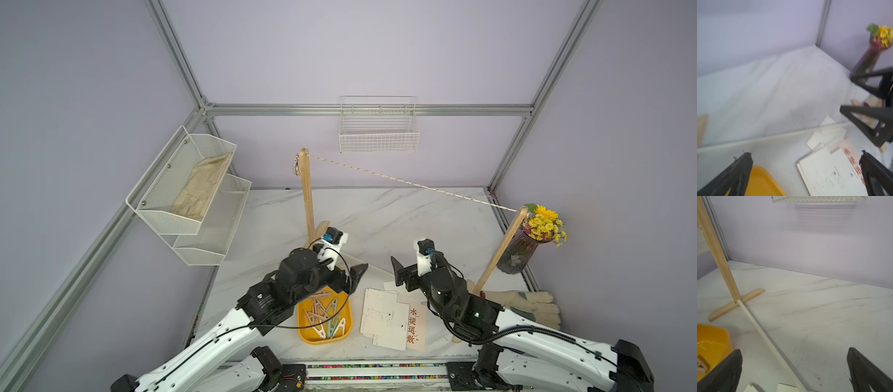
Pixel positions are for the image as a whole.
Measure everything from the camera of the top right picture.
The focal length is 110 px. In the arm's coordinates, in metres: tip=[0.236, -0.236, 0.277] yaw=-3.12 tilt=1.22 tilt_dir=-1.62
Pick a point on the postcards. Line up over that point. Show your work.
Postcards: at (828, 171)
Spot straight below the gripper: (789, 188)
Gap right in the image: about 0.111 m
Gap up in the image: about 0.039 m
Image right, in the arm's axes = (cos(yaw), sin(yaw)) = (cos(-3.12), sin(-3.12)) = (-1.000, -0.022)
Image up, in the arm's axes = (-sin(yaw), cos(yaw)) = (0.022, -1.000)
Move = gap right * image right + gap up * image up = 0.111 * (-1.000, -0.022) + 0.039 * (0.022, -1.000) = (-0.110, -0.041) m
New position = tip + move = (0.236, -0.236) + (-0.110, -0.041) = (0.126, -0.277) m
Length of the move = sqrt((-0.110)^2 + (-0.041)^2) = 0.117 m
Lined up before the move (within 0.02 m)? 0.117 >= 0.02, so no
